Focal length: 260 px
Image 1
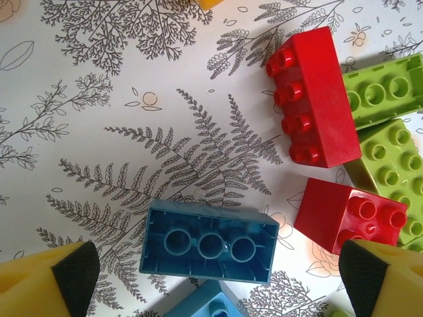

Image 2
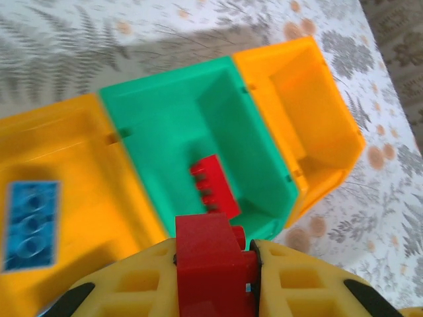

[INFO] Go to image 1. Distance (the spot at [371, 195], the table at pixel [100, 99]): 14.2 cm.
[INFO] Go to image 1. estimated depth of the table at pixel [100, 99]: 13.4 cm.
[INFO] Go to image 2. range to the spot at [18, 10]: 23.6 cm.
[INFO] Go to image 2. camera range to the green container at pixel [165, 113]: 27.2 cm.
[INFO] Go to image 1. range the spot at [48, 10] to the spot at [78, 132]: 6.3 cm.
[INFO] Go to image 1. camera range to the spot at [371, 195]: 11.8 cm.
